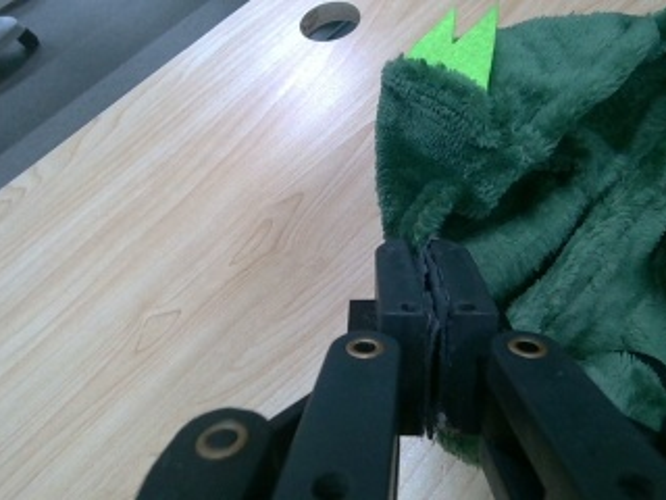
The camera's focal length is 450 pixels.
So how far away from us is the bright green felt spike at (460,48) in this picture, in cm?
The bright green felt spike at (460,48) sits about 12.0 centimeters away.
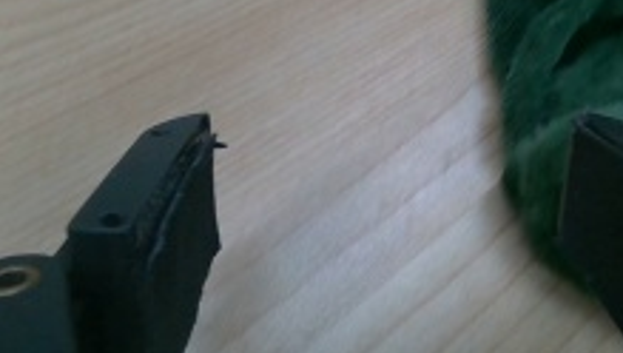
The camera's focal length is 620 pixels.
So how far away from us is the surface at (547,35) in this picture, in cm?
The surface at (547,35) sits about 15.0 centimeters away.
